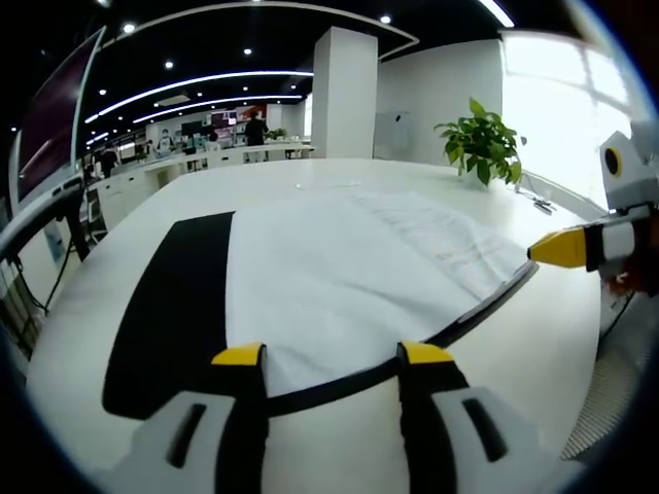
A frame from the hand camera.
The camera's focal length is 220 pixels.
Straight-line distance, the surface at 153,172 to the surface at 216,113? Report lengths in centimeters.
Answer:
roughly 283.5 cm
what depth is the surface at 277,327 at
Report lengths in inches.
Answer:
5.3 in, roughly.
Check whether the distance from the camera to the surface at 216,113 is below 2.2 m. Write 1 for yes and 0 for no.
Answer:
0
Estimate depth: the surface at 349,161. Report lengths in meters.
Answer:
Around 1.003 m.
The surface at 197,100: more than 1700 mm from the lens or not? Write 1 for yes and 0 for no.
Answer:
1
